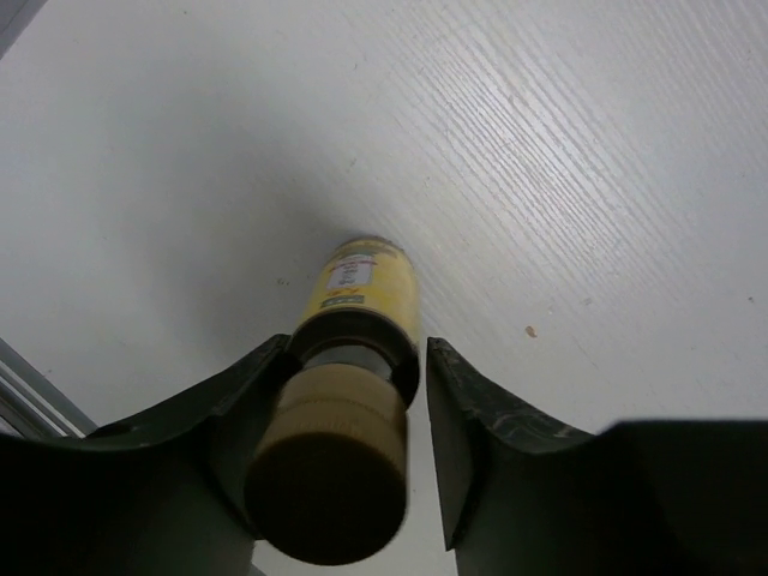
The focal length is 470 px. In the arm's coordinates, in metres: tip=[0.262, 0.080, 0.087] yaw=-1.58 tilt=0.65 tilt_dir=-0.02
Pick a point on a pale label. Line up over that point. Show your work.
Pale label: at (347, 274)
Spot straight below the gripper: (358, 345)
Offset right in the image ≈ -0.004 m
Offset up in the image ≈ 0.021 m
Image right, in the arm's axes = (cos(yaw), sin(yaw)) = (cos(-1.58), sin(-1.58)) = (-0.009, -1.000)
Image up, in the arm's axes = (-sin(yaw), cos(yaw)) = (1.000, -0.009)
Move = offset right × image right + offset up × image up = -0.004 × (-0.009, -1.000) + 0.021 × (1.000, -0.009) = (0.021, 0.004) m
Target = tip + move = (0.262, 0.080) + (0.021, 0.004) = (0.283, 0.084) m
Distance to move = √(0.021² + 0.004²) = 0.021 m
Lined up already (within 0.02 m)? 0.021 ≥ 0.02, so no
